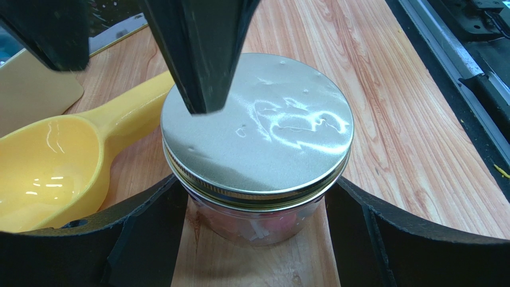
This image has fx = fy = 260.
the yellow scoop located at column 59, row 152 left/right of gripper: left
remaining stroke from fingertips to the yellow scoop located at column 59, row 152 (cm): 0.7
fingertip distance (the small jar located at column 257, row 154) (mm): 57
